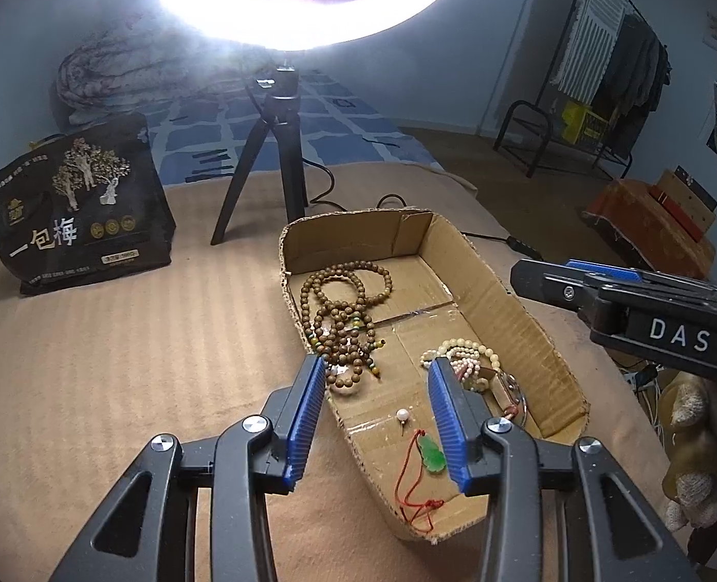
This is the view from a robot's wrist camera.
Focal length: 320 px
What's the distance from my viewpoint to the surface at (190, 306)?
Around 26.9 cm.

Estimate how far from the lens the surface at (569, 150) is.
Around 196.6 cm.

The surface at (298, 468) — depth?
Around 7.5 cm.

